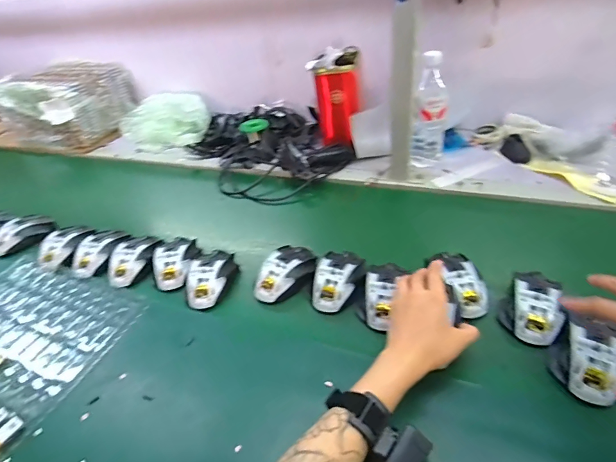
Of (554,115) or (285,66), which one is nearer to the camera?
(554,115)

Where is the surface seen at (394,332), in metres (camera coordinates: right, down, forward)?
(0.096, 0.112, 0.422)

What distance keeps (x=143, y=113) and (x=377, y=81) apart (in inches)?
25.86

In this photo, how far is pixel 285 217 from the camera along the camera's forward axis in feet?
2.660

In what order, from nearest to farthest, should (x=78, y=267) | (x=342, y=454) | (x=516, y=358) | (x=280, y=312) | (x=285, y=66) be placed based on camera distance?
(x=342, y=454) < (x=516, y=358) < (x=280, y=312) < (x=78, y=267) < (x=285, y=66)

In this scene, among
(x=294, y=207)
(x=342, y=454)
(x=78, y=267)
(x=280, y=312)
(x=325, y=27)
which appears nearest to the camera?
(x=342, y=454)

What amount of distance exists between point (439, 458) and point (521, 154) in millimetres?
643

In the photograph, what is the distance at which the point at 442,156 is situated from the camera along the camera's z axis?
0.825 metres

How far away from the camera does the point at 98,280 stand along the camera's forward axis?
2.053 feet

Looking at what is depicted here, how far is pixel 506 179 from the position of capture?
72.8 centimetres

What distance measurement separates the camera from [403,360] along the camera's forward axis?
0.409 m

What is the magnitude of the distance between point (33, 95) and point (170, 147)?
1.271ft

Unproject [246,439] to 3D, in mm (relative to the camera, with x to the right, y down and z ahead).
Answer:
(-69, 231, 422)

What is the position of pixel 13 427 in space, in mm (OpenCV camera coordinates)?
(-346, 231, 448)

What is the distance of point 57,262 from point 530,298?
749 millimetres

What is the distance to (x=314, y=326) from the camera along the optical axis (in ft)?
1.730

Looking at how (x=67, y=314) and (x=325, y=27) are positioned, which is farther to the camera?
(x=325, y=27)

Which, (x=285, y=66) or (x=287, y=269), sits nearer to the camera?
(x=287, y=269)

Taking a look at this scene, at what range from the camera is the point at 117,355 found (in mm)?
515

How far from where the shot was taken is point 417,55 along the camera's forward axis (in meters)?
0.661

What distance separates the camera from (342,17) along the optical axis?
2.841 ft

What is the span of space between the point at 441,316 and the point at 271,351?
22.5 cm

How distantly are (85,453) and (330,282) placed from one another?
1.156 ft
